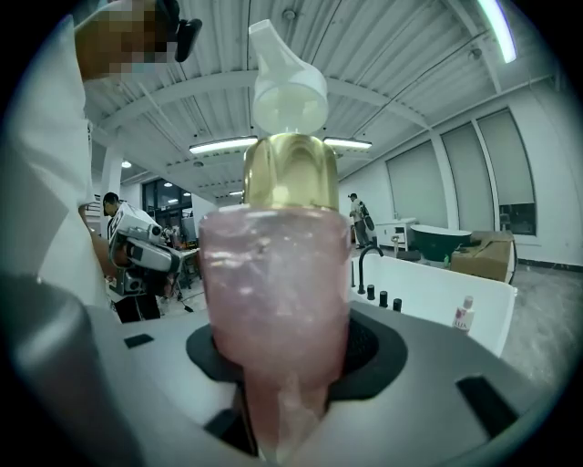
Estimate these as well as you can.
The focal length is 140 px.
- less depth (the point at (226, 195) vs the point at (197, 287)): point at (197, 287)
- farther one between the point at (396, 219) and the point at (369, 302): point at (396, 219)
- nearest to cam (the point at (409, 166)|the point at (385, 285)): point at (385, 285)
